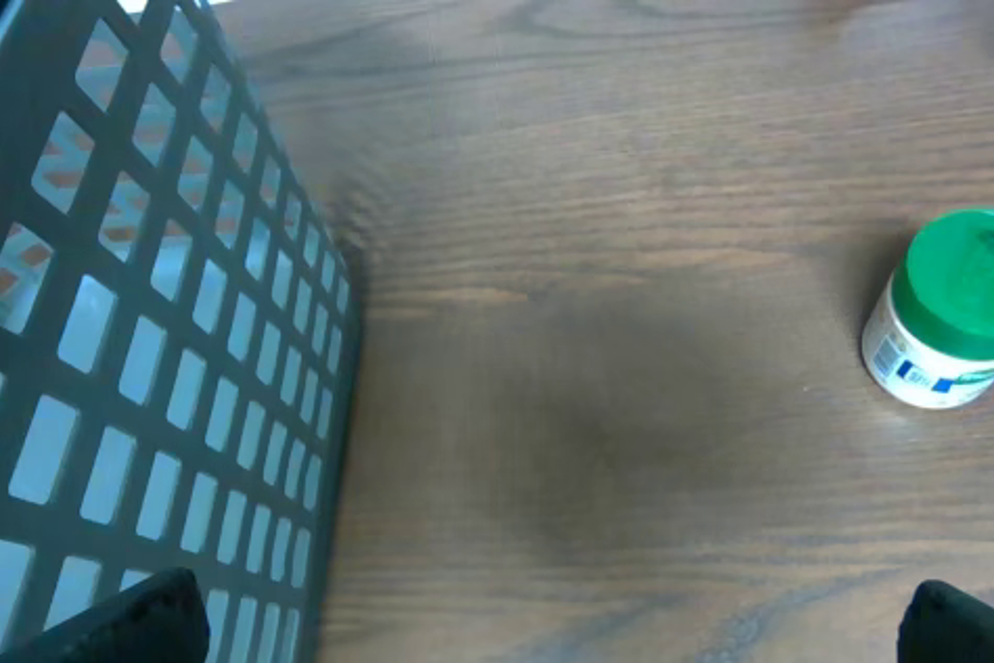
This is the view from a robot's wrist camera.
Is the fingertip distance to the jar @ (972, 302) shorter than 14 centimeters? no
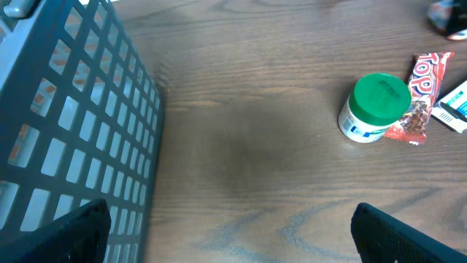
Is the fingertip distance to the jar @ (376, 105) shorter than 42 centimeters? yes
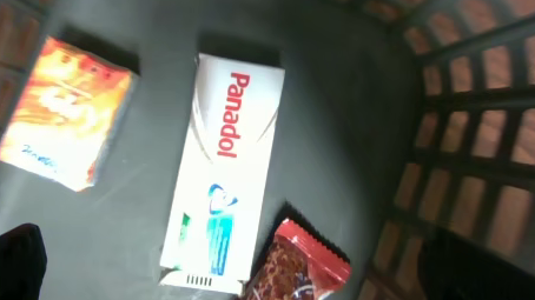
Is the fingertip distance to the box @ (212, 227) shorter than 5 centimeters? no
